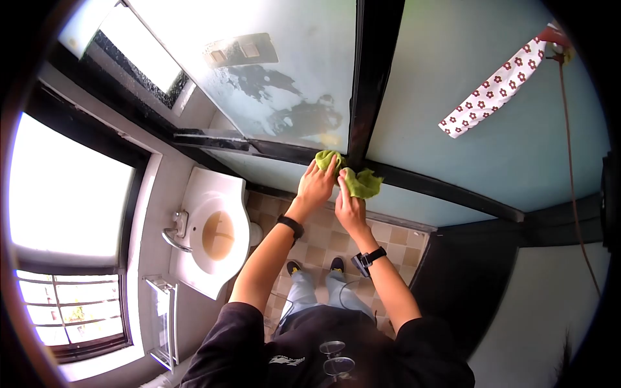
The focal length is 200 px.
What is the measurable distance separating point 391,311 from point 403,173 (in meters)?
0.376

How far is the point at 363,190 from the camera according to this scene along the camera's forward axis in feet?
1.579

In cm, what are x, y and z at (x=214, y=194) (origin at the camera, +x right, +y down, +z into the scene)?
(-49.1, -3.7, 89.4)

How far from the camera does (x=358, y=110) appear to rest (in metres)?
0.324

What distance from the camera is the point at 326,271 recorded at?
141.8 cm

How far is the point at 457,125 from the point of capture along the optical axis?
0.811 feet

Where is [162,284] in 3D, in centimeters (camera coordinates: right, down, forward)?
(-75.6, 41.2, 71.3)

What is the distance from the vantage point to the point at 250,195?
1.597m

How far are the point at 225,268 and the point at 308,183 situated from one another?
2.218 feet

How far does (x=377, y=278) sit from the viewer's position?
44.4 centimetres

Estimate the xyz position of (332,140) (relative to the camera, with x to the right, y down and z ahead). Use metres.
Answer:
(0.050, -0.161, 0.504)

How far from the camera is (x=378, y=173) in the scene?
1.811 ft

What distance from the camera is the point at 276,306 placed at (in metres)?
1.432

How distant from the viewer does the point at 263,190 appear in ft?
4.994
